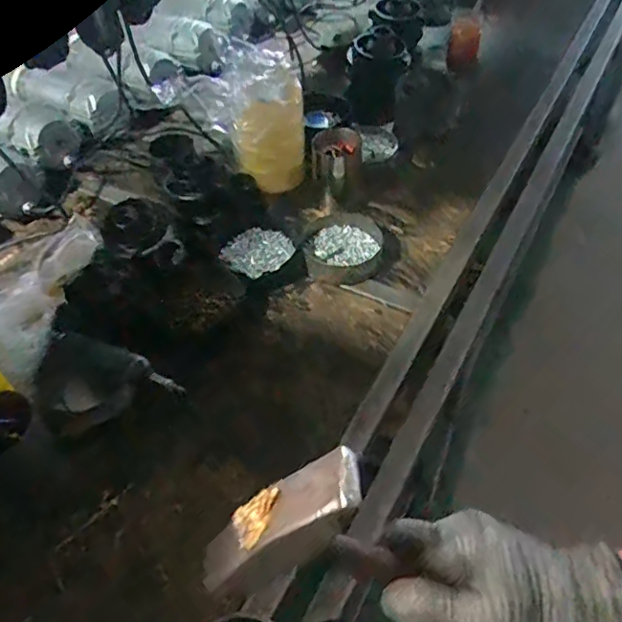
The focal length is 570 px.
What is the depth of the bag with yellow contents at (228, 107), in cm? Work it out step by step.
Opposite edges: (168, 79), (292, 190)
Actual size: about 30.1 cm
Size in the image = sqrt((292 - 168)^2 + (190 - 79)^2) = 166 px
Distance from the camera = focal length * actual size / size in the image = 570 * 30.1 / 166 = 103.4 cm
